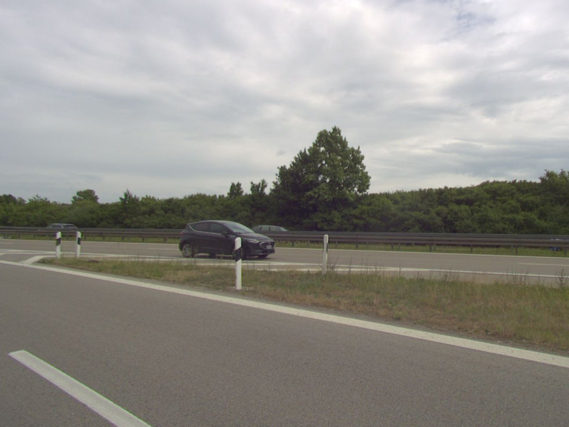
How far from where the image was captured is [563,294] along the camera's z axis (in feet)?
25.7

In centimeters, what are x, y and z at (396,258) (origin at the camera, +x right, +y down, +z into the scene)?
(460, 180, 1759)

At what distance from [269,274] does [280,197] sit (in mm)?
36467

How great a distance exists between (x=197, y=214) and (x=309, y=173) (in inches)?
633

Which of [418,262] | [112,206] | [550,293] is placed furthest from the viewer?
[112,206]

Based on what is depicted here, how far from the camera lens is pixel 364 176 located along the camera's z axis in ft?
154

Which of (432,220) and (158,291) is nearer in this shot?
(158,291)

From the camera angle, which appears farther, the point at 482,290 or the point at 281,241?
the point at 281,241

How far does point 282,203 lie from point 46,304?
130ft

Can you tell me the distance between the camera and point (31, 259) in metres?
18.4

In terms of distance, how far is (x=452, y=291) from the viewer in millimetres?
8627

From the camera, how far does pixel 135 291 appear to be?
9732 mm

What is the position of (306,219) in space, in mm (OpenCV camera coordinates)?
(2500, 622, 47454)

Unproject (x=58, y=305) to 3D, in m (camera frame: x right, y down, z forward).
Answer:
(-4.02, 1.60, 8.31)

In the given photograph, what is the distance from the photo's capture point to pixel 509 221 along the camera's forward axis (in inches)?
1393

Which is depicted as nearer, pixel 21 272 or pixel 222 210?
pixel 21 272

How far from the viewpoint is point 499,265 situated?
14.5 m

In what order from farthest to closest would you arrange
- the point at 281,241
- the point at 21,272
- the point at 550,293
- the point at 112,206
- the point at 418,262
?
the point at 112,206 > the point at 281,241 > the point at 418,262 > the point at 21,272 > the point at 550,293

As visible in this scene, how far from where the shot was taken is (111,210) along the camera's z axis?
6314 cm

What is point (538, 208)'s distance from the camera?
1452 inches

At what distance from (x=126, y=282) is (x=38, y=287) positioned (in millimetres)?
1852

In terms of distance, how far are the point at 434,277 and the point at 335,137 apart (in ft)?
129

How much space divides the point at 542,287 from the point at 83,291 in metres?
9.49
